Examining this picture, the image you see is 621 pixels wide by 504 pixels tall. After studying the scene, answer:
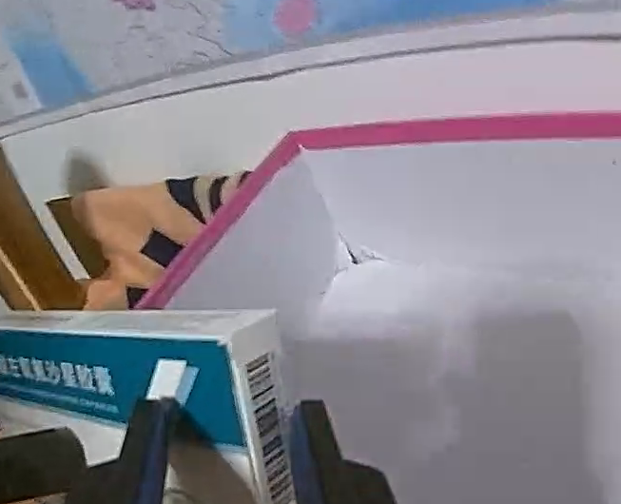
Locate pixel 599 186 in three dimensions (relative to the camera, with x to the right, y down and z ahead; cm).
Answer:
(14.5, -3.3, 26.6)

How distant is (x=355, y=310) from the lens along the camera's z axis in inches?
14.27

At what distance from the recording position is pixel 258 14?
0.372 m

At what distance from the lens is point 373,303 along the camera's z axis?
361 millimetres

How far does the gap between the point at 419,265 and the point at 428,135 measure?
0.097m

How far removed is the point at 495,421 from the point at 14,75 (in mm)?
579

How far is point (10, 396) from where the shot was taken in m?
0.165

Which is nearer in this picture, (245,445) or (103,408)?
(245,445)

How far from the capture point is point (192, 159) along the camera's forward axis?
50.5cm

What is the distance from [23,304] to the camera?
18.82 inches

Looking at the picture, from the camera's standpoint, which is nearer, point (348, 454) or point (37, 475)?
point (37, 475)

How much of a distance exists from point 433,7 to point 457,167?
0.094 metres

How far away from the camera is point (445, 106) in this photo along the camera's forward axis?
1.147 feet

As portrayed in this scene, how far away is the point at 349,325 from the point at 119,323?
23.5 centimetres

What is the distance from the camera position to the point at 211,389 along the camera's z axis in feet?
0.369

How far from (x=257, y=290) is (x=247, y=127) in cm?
16.8

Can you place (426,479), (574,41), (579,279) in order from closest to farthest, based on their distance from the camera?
1. (426,479)
2. (574,41)
3. (579,279)

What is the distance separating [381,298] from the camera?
362mm

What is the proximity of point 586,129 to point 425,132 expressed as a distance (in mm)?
86

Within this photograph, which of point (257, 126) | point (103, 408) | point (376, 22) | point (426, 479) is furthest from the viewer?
point (257, 126)

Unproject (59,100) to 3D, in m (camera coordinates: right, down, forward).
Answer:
(-0.256, -0.161, 0.552)

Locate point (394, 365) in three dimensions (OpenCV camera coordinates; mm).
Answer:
(47, 62, 318)

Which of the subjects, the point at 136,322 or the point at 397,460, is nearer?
the point at 136,322
